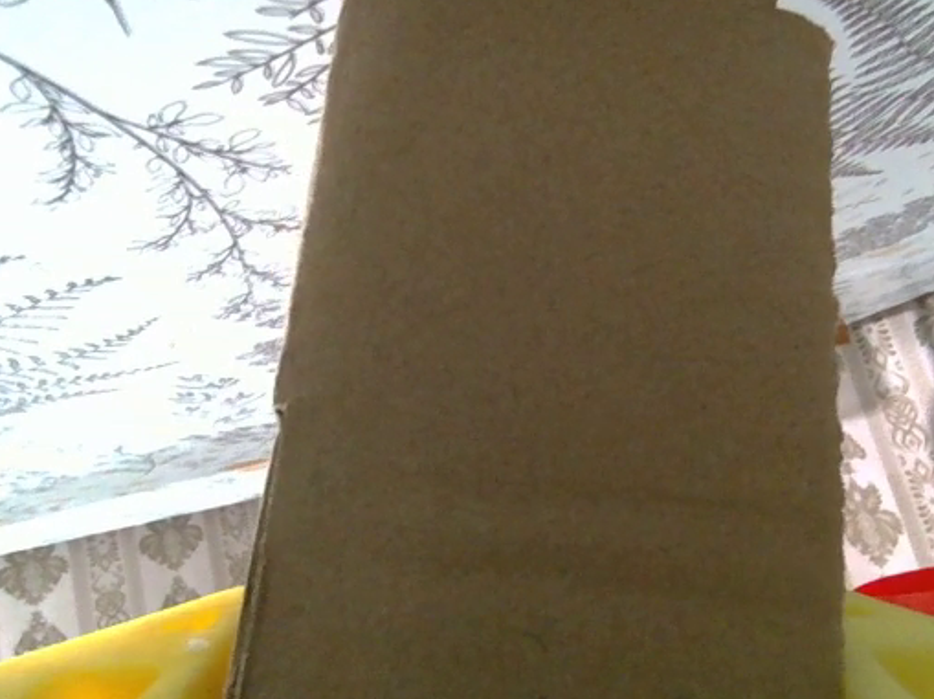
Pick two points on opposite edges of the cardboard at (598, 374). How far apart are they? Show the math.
True size: about 5.3 cm
Edges: (279, 374), (833, 374)
Size in the image = 833 - 279 = 554 px
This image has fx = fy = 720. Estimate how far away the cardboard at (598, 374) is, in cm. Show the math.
Distance from the camera = focal length * true size / size in the image = 720 * 5.3 / 554 = 6.9 cm
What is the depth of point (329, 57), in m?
0.092
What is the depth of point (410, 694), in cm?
6.3
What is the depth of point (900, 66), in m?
0.135
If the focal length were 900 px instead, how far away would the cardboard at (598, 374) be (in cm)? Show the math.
Distance from the camera = focal length * true size / size in the image = 900 * 5.3 / 554 = 8.6 cm
